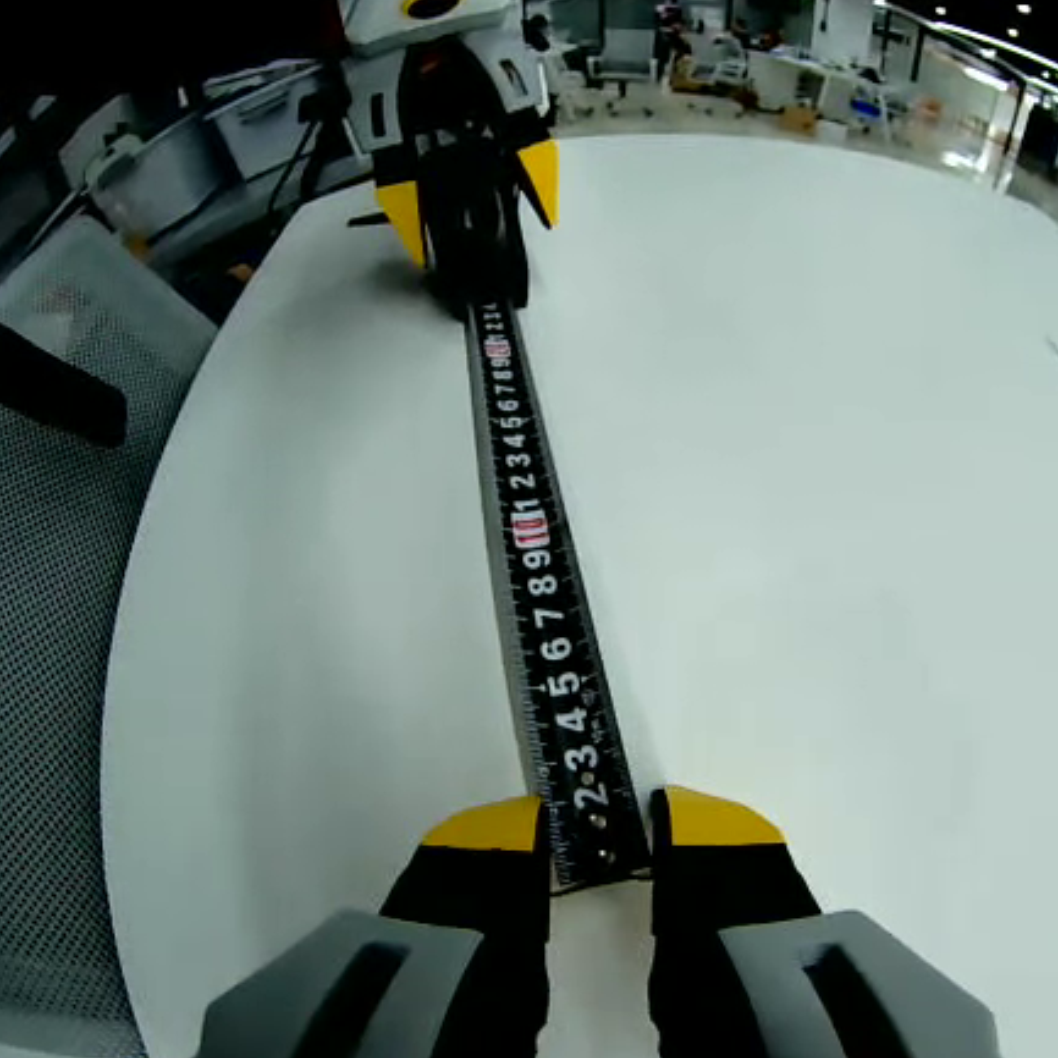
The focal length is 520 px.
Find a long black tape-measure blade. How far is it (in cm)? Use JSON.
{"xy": [558, 680], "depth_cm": 13.3}
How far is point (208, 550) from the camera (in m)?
0.170
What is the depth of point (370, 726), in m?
0.136
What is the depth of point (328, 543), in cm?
17.1
